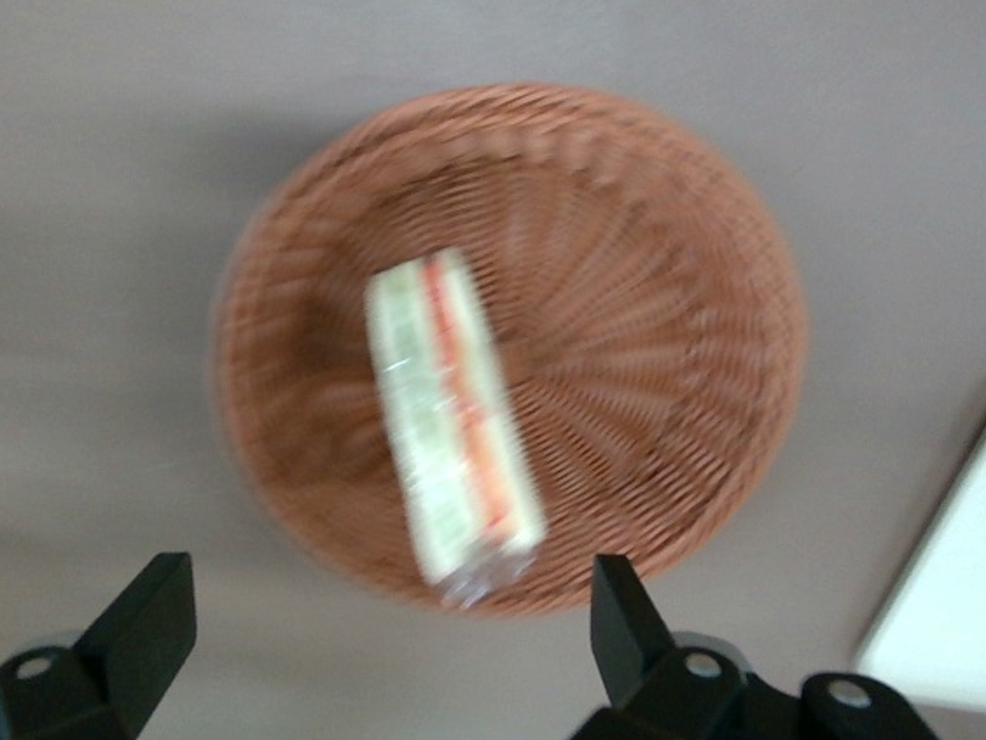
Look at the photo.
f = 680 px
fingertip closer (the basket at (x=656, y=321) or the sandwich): sandwich
